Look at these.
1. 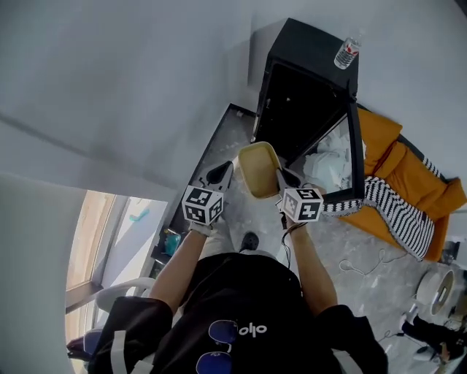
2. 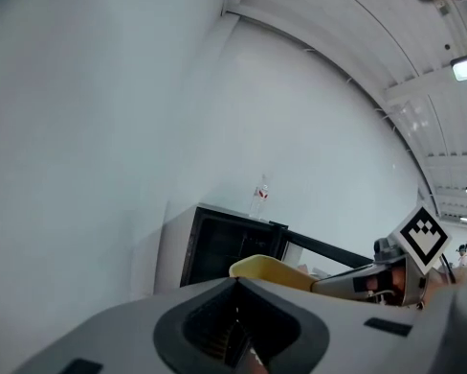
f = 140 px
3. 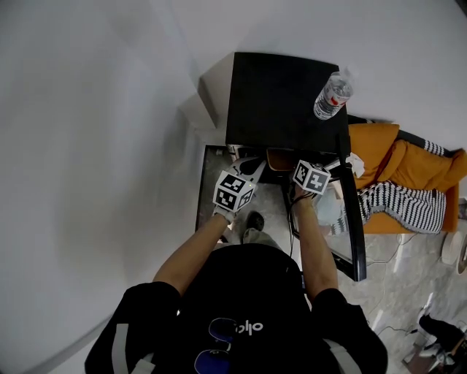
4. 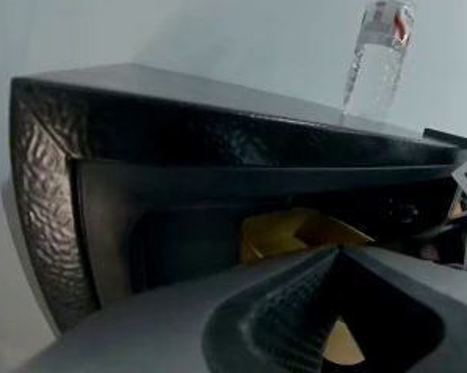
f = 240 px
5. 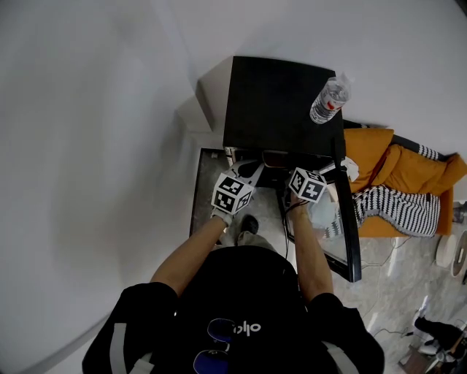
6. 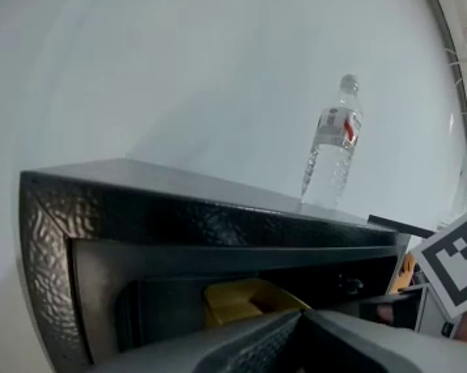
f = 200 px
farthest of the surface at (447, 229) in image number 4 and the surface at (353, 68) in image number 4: The surface at (353, 68) in image number 4.
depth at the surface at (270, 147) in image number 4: 9 centimetres.
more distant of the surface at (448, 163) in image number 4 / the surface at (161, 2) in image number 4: The surface at (161, 2) in image number 4.
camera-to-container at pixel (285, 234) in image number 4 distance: 30 centimetres.
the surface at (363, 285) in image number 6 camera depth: 23 centimetres.
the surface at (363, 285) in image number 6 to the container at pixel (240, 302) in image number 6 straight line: 19 centimetres.
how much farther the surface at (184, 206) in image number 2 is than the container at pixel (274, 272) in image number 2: 65 centimetres.
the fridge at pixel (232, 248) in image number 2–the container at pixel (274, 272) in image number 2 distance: 68 centimetres.
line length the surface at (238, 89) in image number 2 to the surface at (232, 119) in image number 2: 25 centimetres.
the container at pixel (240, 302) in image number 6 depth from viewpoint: 26 centimetres.
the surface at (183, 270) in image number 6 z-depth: 8 centimetres.
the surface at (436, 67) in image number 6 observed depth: 91 centimetres.
